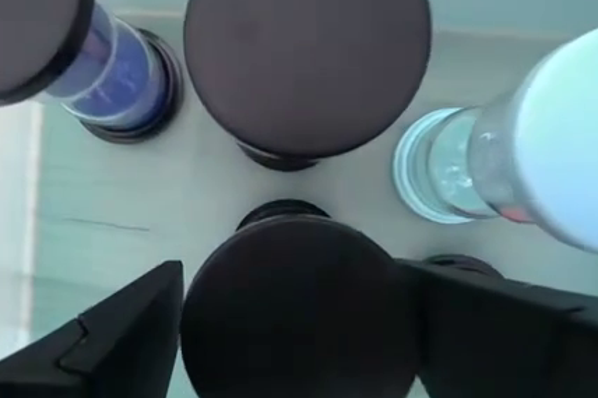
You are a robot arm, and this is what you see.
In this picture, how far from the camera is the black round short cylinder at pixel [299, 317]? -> 8.2 centimetres
